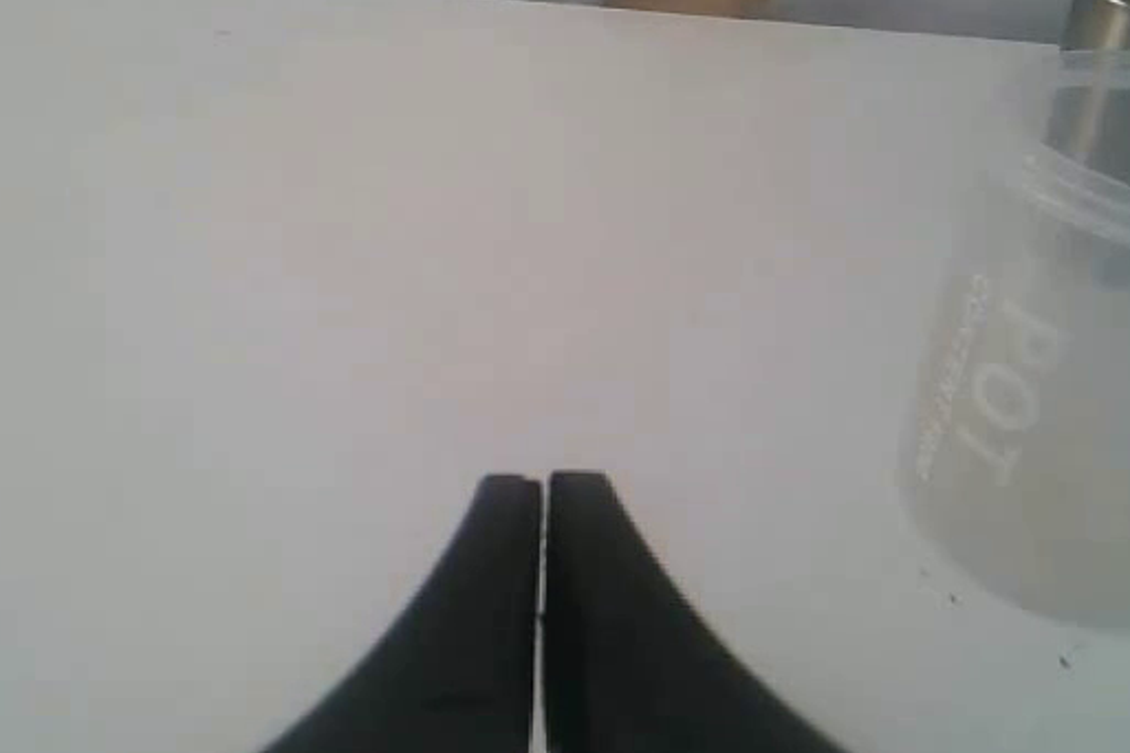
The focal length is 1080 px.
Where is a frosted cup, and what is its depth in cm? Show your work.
Location: (1069, 441)
Opposite edges: (1067, 53), (1067, 617)
Size in the image = 617 - 53 = 564 px
True size ≈ 16.1 cm
Distance from the camera = focal length × true size / size in the image = 1080 × 16.1 / 564 = 30.8 cm
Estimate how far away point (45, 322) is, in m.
0.394
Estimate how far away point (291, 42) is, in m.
0.622
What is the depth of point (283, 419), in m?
0.359
